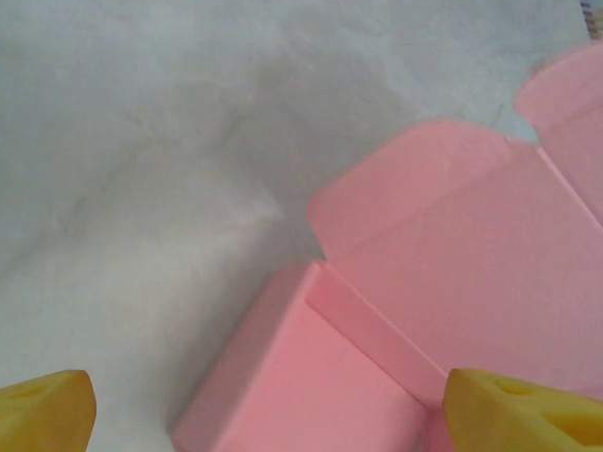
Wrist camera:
Q: Would you need to slide right to line up with the pink box near (461, 237)?
a) Yes
b) No
A: a
Q: What forward advance puts the fingertips level with the pink box near (461, 237)?
a) 8.4 cm
b) 16.1 cm
A: a
